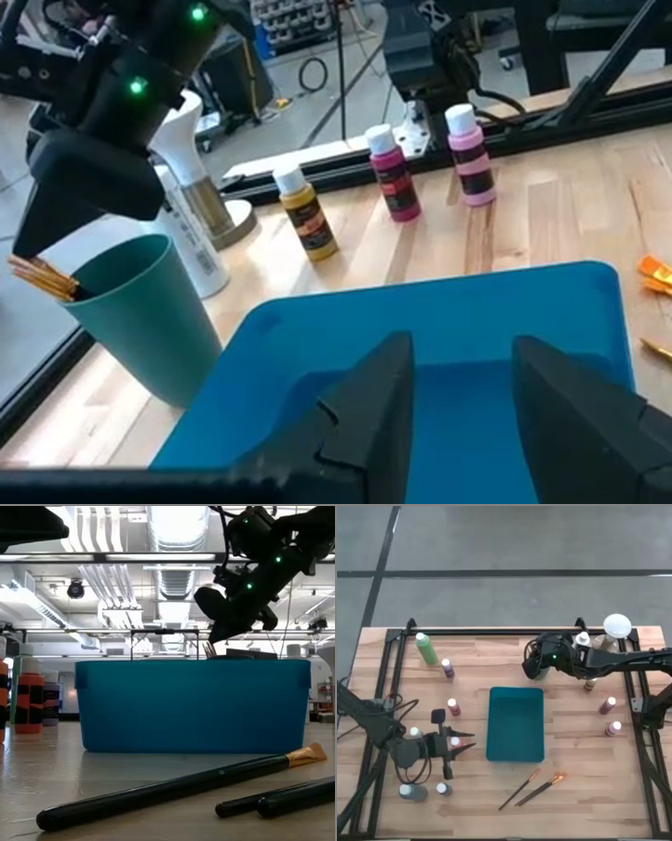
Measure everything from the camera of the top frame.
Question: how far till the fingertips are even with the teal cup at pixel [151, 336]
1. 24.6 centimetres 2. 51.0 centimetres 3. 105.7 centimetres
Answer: 1

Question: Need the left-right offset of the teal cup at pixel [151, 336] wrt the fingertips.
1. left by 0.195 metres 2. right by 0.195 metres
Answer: 1

